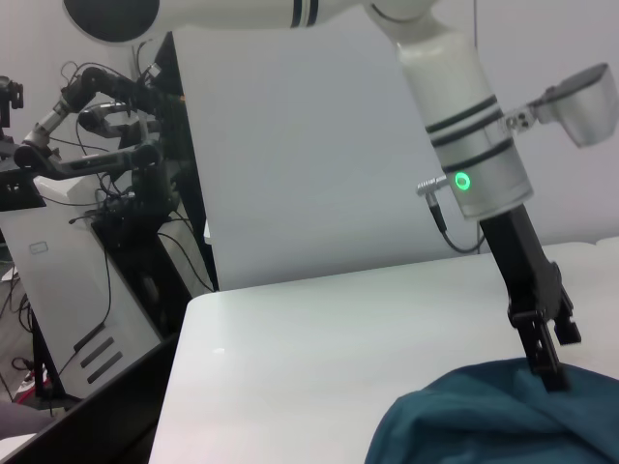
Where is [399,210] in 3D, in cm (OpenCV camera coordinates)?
(12.3, -3.5, 85.0)

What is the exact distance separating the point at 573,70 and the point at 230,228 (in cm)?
51.3

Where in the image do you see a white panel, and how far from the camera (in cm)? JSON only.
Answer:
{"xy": [309, 164], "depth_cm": 82.1}

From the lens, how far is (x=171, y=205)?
1.65 m

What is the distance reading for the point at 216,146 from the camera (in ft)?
2.65

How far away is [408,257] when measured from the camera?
2.888 feet

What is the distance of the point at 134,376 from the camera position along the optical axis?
0.72 metres

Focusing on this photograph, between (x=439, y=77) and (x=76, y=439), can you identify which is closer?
(x=439, y=77)

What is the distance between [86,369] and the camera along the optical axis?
1882 mm

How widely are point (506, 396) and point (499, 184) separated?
7.43 inches

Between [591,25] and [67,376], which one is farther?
[67,376]

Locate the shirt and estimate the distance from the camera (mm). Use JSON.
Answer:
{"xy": [484, 417], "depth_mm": 496}

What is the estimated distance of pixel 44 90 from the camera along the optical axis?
1963 mm

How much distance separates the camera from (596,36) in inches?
30.13

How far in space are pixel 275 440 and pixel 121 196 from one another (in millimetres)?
1295

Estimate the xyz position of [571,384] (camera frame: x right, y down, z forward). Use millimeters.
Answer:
(217, 127, 501)

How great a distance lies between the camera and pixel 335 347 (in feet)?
2.20

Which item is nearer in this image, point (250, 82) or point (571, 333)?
point (571, 333)

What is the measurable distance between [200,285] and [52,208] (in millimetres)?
546
